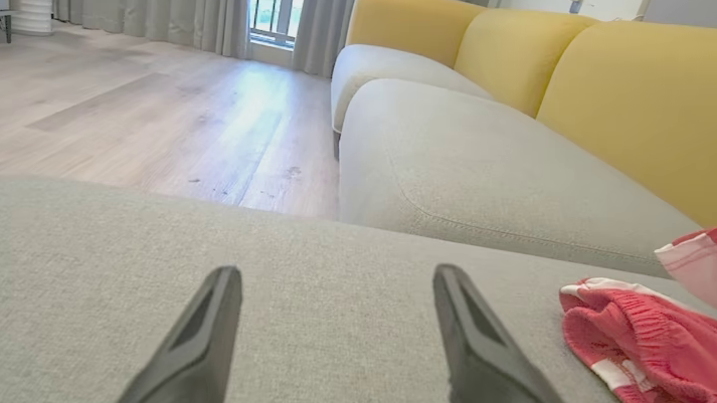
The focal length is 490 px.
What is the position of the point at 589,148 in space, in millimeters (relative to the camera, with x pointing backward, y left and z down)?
(-1323, -601, -137)

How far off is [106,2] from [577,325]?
386.7cm

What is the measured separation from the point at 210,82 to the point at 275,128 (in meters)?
0.767

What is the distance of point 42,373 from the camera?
0.207 metres

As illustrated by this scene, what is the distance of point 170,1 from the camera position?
3.435 metres

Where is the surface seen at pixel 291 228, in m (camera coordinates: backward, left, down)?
(-0.413, 0.057, 0.023)

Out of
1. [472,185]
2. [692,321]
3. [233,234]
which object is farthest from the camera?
[472,185]

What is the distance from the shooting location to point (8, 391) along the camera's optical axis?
194mm

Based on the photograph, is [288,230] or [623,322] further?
[288,230]

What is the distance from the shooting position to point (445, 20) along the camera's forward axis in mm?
2698

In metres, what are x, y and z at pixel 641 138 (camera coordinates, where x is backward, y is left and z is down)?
(-1.125, -0.624, -0.139)

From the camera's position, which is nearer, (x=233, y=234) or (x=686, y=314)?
(x=686, y=314)

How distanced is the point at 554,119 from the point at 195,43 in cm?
278.5

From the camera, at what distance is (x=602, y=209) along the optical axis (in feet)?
2.387

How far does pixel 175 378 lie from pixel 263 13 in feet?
12.897

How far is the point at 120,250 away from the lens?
0.315 meters

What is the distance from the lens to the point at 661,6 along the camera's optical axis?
168.5 centimetres

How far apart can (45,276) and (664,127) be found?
115.2 centimetres

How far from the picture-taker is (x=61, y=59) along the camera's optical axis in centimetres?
238.1

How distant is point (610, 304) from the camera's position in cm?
28.9

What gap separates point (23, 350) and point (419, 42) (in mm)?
2725

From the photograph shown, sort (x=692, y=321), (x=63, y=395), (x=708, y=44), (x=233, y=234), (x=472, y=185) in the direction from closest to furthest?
(x=63, y=395), (x=692, y=321), (x=233, y=234), (x=472, y=185), (x=708, y=44)

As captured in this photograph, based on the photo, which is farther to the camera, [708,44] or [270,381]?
[708,44]
